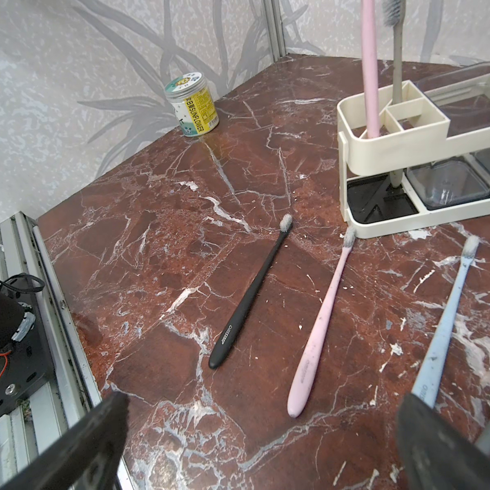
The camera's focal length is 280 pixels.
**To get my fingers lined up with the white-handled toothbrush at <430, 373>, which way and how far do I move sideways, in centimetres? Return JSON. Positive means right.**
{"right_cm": 12.8}

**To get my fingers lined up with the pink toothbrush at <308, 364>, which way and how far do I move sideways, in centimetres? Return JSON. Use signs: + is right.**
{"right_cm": 4.0}

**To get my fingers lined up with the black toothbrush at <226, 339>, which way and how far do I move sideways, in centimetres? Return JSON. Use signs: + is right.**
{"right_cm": -3.3}

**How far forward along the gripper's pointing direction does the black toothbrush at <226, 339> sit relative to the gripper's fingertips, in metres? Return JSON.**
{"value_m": 0.137}

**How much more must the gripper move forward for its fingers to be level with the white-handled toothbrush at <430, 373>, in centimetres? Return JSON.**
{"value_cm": 8.4}

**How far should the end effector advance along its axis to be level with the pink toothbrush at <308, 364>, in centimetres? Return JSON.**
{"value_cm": 10.4}

